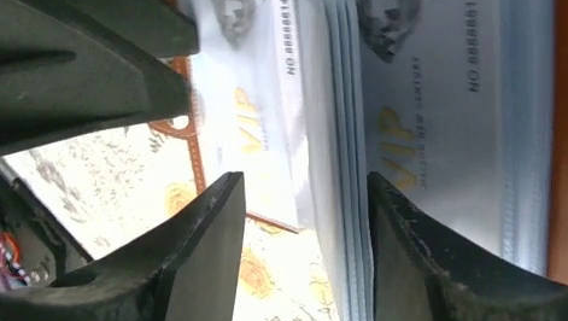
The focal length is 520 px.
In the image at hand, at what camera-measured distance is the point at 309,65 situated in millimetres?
151

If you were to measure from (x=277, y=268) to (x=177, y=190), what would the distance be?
65 millimetres

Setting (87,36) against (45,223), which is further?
(45,223)

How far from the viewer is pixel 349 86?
0.454 ft

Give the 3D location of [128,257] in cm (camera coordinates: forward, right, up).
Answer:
(8.7, -2.5, -1.6)

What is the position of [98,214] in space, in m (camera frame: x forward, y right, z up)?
(0.331, -0.115, -0.033)

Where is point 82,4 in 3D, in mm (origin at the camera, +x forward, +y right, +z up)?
(189, -74, 57)

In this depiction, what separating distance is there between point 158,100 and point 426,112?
0.077 metres

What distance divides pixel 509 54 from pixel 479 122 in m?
0.019

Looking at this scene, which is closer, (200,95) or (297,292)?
(200,95)

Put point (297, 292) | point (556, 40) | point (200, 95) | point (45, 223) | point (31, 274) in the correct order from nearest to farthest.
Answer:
point (556, 40) < point (200, 95) < point (297, 292) < point (45, 223) < point (31, 274)

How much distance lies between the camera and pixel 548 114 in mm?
126

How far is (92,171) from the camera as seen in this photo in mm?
315

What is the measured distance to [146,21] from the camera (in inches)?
7.64

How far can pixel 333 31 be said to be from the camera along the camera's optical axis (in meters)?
0.133

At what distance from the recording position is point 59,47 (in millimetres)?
141

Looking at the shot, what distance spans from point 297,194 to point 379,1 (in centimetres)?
8.0

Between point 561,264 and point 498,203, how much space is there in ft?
0.088

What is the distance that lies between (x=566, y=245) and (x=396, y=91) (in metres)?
0.062

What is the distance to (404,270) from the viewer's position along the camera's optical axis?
86mm

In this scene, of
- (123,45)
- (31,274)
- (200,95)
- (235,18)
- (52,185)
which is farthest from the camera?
(31,274)

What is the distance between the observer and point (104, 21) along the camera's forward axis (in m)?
0.193

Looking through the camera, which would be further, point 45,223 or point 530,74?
point 45,223
